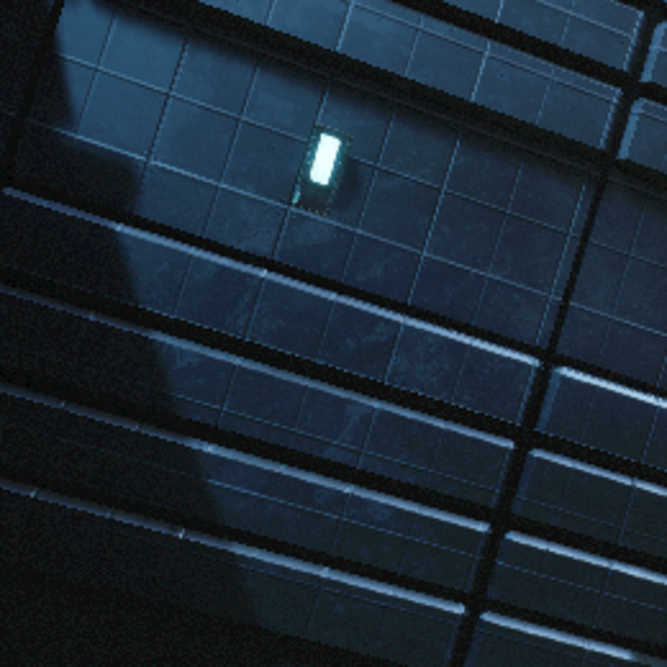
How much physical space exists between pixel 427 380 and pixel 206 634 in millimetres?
3565

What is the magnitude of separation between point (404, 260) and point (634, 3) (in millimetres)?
3967

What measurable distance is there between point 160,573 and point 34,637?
146cm

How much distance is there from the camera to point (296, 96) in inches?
365

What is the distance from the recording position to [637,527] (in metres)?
8.57

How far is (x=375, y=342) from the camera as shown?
8.80 m

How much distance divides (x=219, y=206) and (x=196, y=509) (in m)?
3.19

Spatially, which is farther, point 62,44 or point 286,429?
point 62,44

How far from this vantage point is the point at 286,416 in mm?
8750

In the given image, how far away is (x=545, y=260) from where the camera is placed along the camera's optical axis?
907 cm

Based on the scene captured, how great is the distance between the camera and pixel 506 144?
30.2 ft

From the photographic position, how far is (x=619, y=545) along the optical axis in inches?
337

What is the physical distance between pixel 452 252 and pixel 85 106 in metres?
4.07

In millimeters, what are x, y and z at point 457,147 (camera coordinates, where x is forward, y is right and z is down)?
(9205, 1439, -2019)

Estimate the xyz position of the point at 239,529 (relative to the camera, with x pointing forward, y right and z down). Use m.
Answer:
(8.65, -0.92, 2.07)

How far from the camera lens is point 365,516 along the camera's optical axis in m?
8.63

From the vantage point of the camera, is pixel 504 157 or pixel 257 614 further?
pixel 504 157

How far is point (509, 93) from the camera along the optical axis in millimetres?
9036

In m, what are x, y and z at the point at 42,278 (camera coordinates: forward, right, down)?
(8.93, -2.82, -0.49)

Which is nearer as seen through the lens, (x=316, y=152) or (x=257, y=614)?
(x=257, y=614)

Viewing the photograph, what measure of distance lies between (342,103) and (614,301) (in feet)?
12.1
